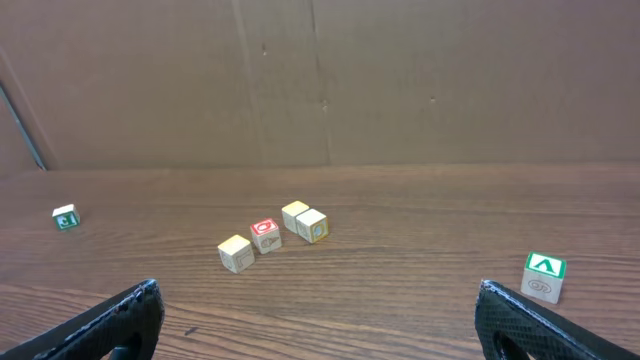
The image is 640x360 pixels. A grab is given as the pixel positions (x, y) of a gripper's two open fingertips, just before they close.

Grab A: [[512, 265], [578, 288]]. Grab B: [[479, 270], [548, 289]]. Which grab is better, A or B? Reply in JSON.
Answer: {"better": "A", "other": "finger_hits_object"}

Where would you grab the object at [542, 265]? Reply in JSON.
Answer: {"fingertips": [[511, 273], [575, 295]]}

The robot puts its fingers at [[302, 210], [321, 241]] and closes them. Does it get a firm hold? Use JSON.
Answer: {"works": true}

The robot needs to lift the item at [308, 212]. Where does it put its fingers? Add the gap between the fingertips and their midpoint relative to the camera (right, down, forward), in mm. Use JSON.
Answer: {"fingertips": [[291, 240], [330, 222]], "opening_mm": 61, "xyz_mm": [-7, 70, 435]}

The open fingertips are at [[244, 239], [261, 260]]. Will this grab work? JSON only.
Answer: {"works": false, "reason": "blocked"}

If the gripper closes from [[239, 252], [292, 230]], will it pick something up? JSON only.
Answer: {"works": false, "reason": "blocked"}

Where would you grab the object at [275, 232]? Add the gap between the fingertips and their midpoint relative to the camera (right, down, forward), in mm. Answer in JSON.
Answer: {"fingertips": [[244, 239], [293, 243]], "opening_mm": 72, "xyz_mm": [-65, 83, 427]}

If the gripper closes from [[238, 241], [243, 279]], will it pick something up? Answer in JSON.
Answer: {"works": true}

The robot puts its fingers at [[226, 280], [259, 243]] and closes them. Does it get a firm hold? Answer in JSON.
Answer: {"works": false, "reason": "blocked"}

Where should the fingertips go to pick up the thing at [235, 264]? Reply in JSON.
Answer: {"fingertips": [[217, 255], [252, 271]]}

